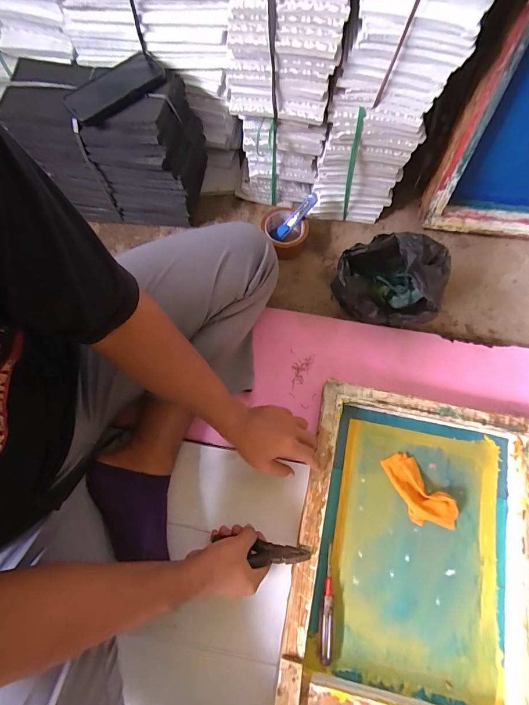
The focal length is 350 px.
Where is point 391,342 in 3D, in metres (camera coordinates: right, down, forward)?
(0.240, -0.020, 0.668)

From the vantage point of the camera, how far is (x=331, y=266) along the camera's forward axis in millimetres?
727

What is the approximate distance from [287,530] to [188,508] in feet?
0.554

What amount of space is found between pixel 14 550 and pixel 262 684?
15.42 inches

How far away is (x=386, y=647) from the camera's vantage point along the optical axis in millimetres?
535

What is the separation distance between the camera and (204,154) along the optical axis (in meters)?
0.698

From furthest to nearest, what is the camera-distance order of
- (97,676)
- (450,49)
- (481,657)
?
(481,657) > (450,49) > (97,676)

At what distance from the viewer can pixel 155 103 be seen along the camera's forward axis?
21.42 inches

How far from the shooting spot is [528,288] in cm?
72.1

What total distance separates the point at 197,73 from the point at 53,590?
0.770m

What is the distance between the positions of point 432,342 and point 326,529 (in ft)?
1.261

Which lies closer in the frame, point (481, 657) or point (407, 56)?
point (407, 56)

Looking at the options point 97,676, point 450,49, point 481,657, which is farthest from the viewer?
point 481,657

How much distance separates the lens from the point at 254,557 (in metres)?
0.527

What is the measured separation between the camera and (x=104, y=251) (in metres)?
0.354

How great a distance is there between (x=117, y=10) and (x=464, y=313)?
785 mm

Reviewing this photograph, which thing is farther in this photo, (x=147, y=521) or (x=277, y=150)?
(x=277, y=150)

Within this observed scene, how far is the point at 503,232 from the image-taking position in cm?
72.7

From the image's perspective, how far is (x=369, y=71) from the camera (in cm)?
49.9

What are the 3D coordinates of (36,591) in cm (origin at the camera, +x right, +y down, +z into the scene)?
(-23.5, 24.6, 36.4)

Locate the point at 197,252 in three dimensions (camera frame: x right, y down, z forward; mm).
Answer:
(-108, -161, 560)

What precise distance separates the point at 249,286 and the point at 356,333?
244 millimetres
